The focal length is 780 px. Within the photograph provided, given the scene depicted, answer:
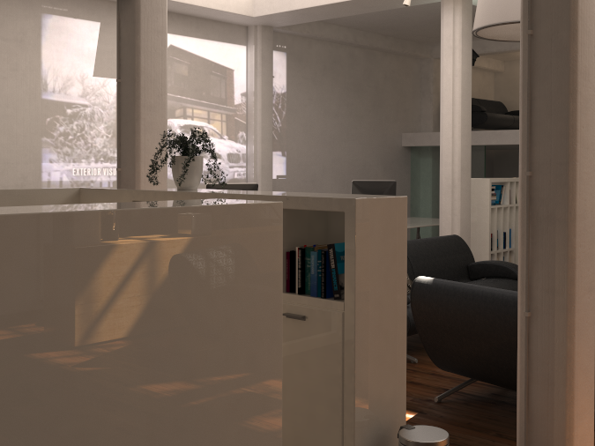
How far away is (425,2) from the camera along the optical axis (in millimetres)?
13463

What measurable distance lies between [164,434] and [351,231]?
65.4 inches

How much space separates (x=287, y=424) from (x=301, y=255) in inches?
44.1

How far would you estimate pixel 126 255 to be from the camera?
11.7ft

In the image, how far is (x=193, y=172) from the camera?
6.18 meters

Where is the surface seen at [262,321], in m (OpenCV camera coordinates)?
(-0.19, 0.52, 4.20)

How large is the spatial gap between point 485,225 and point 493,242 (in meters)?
0.42

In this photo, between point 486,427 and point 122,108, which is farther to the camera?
point 122,108

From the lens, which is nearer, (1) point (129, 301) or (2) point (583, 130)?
(1) point (129, 301)

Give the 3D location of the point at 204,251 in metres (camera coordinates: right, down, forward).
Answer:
(-0.45, 0.14, 3.89)

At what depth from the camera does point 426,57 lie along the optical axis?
20.4m

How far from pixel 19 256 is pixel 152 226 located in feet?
2.13

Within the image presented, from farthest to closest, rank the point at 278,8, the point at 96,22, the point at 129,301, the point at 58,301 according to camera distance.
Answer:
1. the point at 278,8
2. the point at 96,22
3. the point at 129,301
4. the point at 58,301

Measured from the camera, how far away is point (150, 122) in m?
8.33

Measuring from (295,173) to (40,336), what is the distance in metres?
14.3

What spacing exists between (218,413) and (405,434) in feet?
4.55

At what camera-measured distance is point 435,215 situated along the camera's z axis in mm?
20151

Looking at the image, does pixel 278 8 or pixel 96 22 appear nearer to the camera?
pixel 96 22

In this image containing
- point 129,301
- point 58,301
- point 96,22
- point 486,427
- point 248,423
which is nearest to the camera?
point 58,301

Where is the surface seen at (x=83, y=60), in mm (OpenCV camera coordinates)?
(-3660, -2786, 13438)

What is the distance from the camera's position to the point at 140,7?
815 cm

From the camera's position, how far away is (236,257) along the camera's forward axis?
13.3ft

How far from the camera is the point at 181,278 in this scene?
379cm
